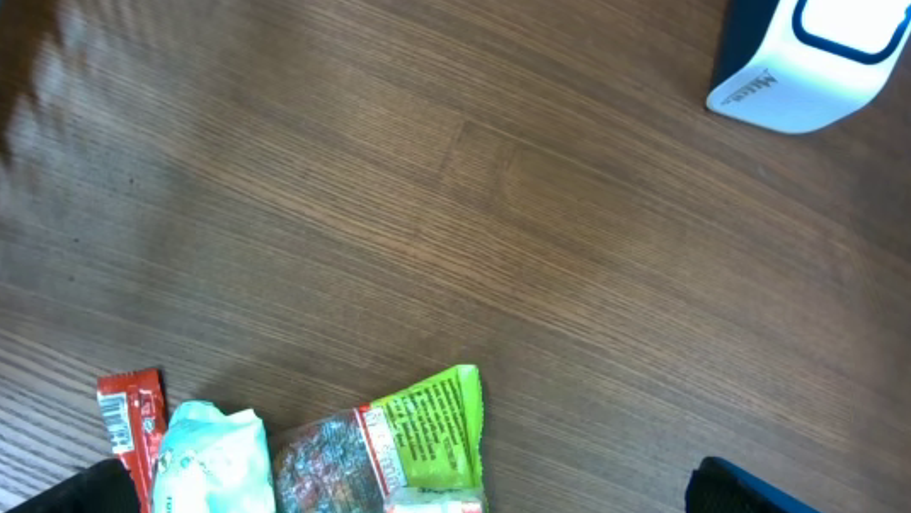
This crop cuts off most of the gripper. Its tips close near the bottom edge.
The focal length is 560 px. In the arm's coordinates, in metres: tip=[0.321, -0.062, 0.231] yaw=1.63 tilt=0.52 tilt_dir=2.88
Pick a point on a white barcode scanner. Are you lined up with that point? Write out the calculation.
White barcode scanner: at (813, 45)
Spot straight below the gripper: (341, 361)
Gap right in the image ≈ 0.270 m
Gap up in the image ≈ 0.189 m
Image right, in the arm's axes = (cos(yaw), sin(yaw)) = (cos(1.63), sin(1.63)) = (-0.059, 0.998)
Image up, in the arm's axes = (-sin(yaw), cos(yaw)) = (-0.998, -0.059)
Move = gap right × image right + gap up × image up = 0.270 × (-0.059, 0.998) + 0.189 × (-0.998, -0.059) = (-0.205, 0.258) m
Target = tip + move = (0.321, -0.062) + (-0.205, 0.258) = (0.116, 0.196) m
Distance to move = √((-0.205)² + 0.258²) = 0.330 m
Lined up (within 0.02 m)? 0.330 ≥ 0.02, so no
